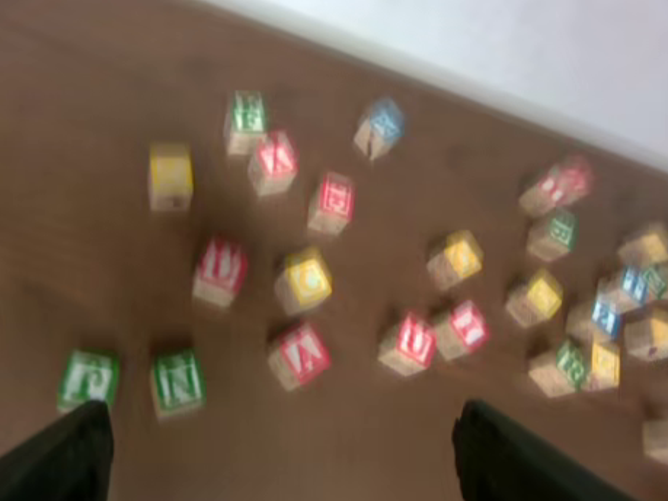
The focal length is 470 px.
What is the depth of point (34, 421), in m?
0.291
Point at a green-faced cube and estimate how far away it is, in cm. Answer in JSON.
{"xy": [90, 376], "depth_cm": 28.4}
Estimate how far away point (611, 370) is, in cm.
41.9
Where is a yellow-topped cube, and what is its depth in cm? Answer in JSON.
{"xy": [171, 165], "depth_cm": 36.1}
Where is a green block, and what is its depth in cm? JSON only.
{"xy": [249, 115], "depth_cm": 40.5}
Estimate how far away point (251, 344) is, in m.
0.355
